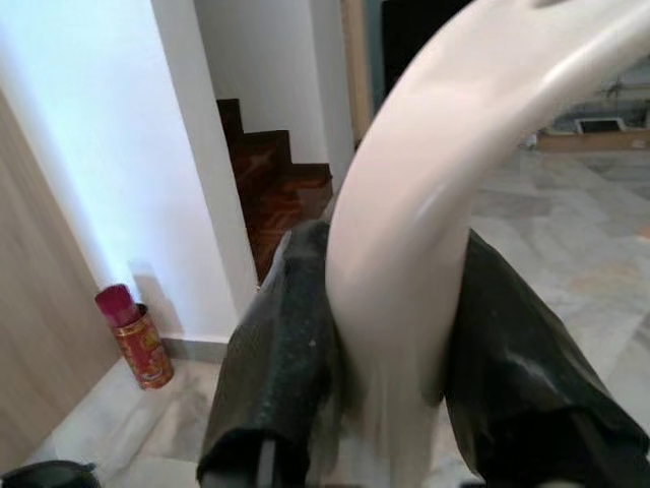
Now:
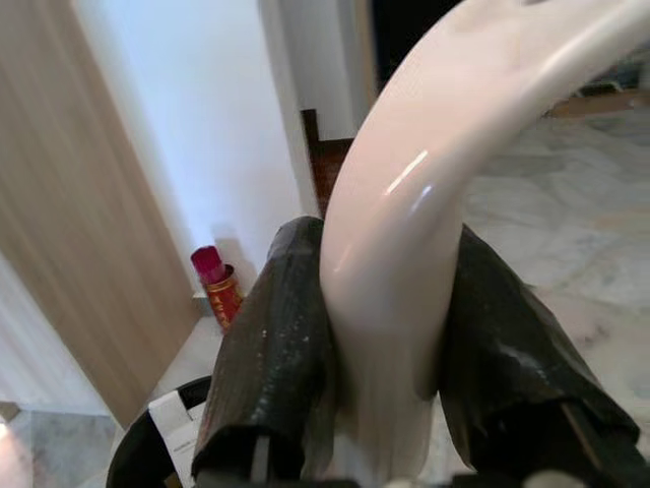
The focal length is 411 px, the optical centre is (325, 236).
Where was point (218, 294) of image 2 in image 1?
[127, 338]
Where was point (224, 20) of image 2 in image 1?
[124, 44]
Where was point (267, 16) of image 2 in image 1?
[170, 43]
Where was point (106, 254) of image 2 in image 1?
out of view
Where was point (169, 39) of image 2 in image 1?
[66, 60]
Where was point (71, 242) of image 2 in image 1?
out of view
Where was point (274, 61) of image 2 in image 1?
[181, 93]
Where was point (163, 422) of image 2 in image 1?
out of view
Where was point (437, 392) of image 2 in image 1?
on the gripper
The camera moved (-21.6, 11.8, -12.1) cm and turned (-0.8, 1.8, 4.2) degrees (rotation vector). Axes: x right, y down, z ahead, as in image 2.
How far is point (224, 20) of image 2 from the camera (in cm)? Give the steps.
Match in image 1: (124, 44)
Lens distortion: small
With the camera's turn undone = (124, 44) rotated by (0.8, -1.8, -4.2) degrees = (92, 50)
Shift in x = 92 - 224 = -132 px
Pixels from centre = 92 - 325 = -233 px
Depth = (focal length * move right - pixels from centre * move ahead) / shift = (411 * (-21.6) - (-233) * (-12.1)) / (-132) = (-8877.6 - 2819.3) / (-132) = -11696.9 / (-132) = 88.6 cm
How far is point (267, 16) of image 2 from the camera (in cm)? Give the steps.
Match in image 1: (170, 43)
Lens distortion: small
With the camera's turn undone = (170, 43) rotated by (0.8, -1.8, -4.2) degrees = (140, 46)
Shift in x = 140 - 267 = -127 px
Pixels from centre = 140 - 325 = -185 px
Depth = (focal length * move right - pixels from centre * move ahead) / shift = (411 * (-21.6) - (-185) * (-12.1)) / (-127) = (-8877.6 - 2238.5) / (-127) = -11116.1 / (-127) = 87.5 cm
